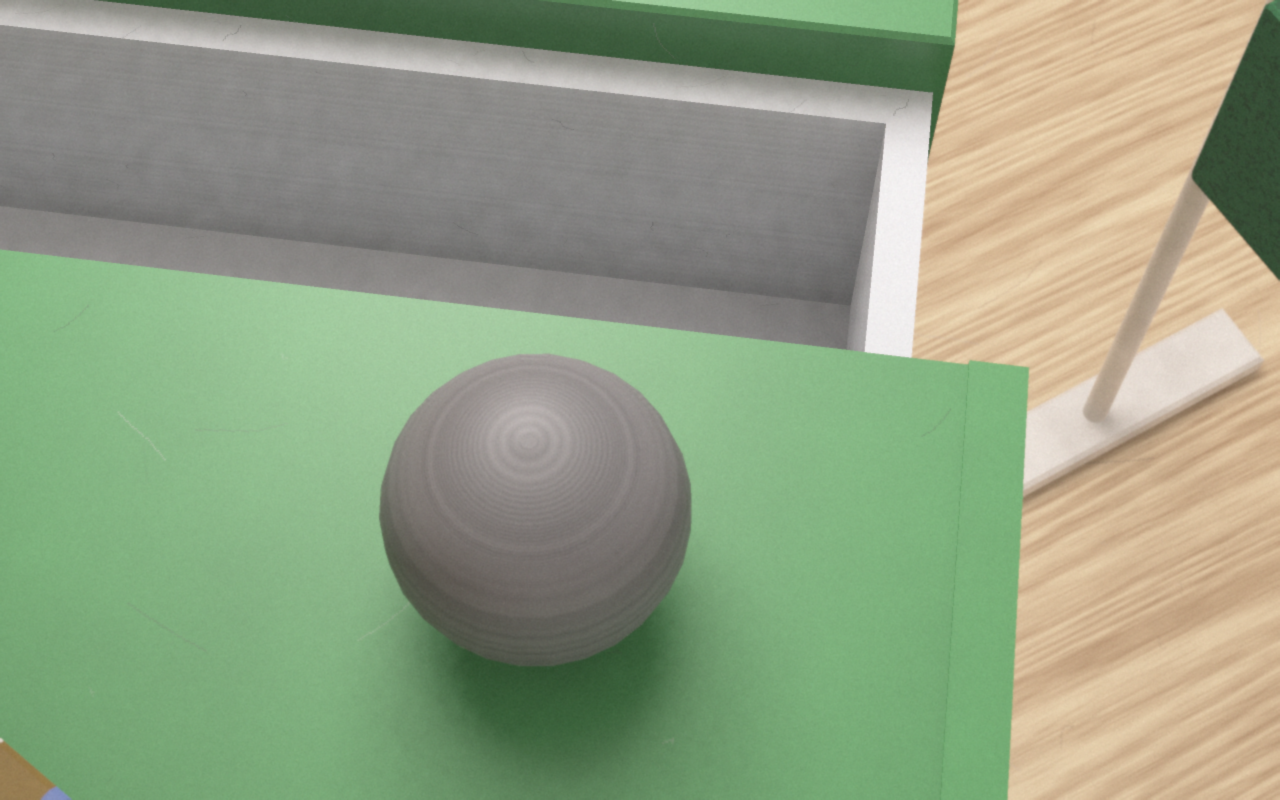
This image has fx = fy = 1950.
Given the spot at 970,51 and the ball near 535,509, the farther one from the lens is the spot at 970,51.
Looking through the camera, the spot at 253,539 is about 28.9 cm away.
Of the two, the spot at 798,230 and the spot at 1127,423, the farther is the spot at 1127,423.
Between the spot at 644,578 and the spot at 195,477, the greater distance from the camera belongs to the spot at 195,477.
